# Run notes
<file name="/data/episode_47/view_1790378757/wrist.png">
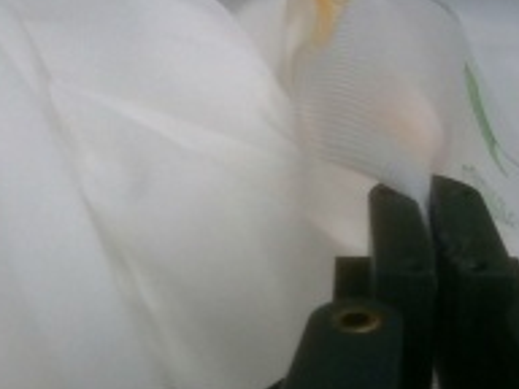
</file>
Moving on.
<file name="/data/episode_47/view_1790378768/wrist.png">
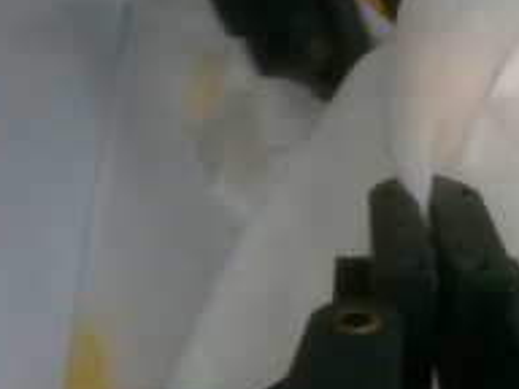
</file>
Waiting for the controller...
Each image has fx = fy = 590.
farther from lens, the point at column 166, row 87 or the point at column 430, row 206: The point at column 166, row 87
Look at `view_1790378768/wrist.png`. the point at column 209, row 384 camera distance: 17.2 cm
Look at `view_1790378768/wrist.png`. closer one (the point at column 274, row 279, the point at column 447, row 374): The point at column 447, row 374
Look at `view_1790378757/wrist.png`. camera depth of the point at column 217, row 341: 20.3 cm
